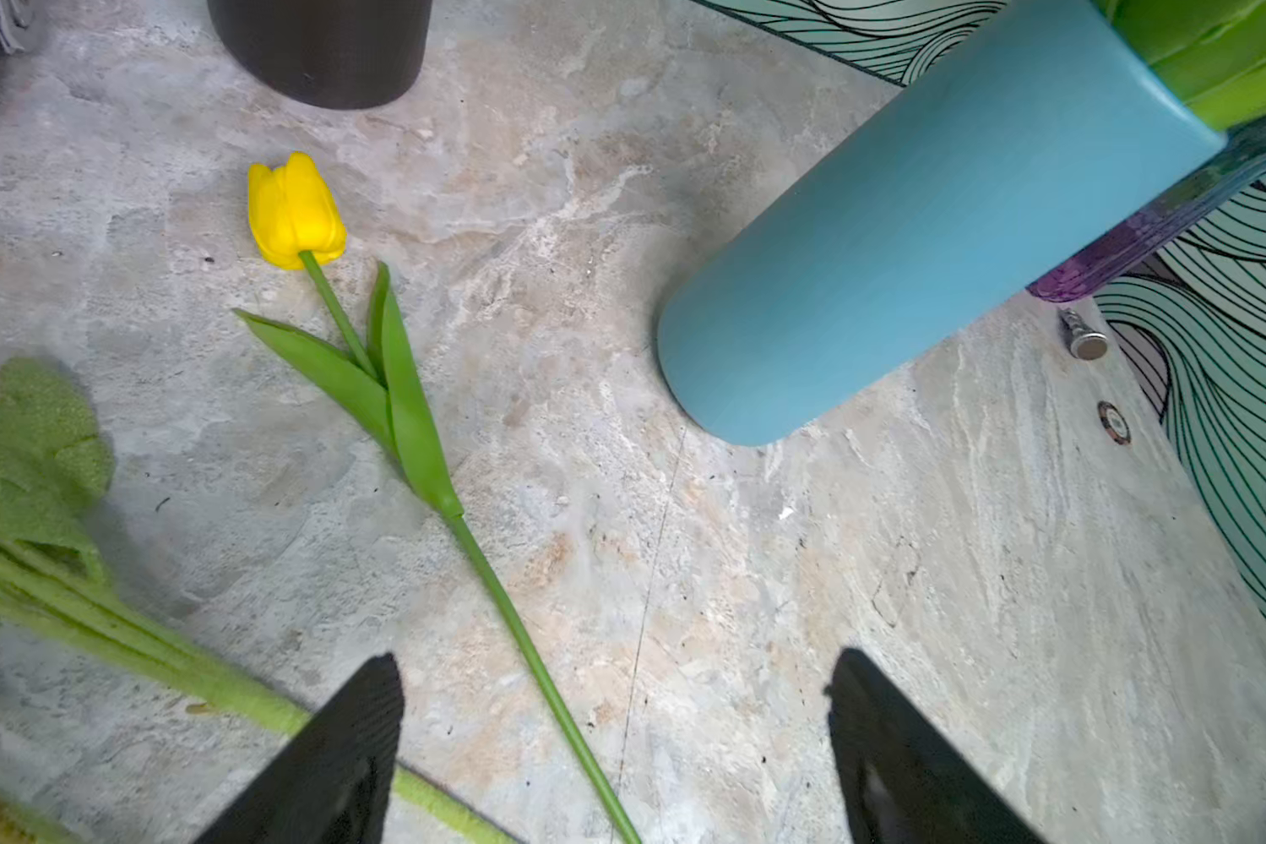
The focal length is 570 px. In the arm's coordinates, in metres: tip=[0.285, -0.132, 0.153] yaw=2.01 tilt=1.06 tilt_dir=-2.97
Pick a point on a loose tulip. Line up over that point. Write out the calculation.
Loose tulip: pixel (297, 211)
Spot straight below the gripper: (440, 687)
Offset right in the picture ≈ -0.091 m
Offset up in the picture ≈ 0.162 m
Picture right, in the arm's axes = (cos(yaw), sin(yaw)) = (cos(2.01), sin(2.01)) = (-0.425, 0.905)
Picture up, in the arm's axes = (-sin(yaw), cos(yaw)) = (-0.905, -0.425)
Move = offset right * picture right + offset up * picture up = -0.091 * (-0.425, 0.905) + 0.162 * (-0.905, -0.425) = (-0.108, -0.151) m
New position = tip + move = (0.285, -0.132) + (-0.108, -0.151) = (0.177, -0.283) m
Distance to move = sqrt((-0.108)^2 + (-0.151)^2) = 0.186 m
Lined up before moving (within 0.02 m)? 0.186 >= 0.02, so no
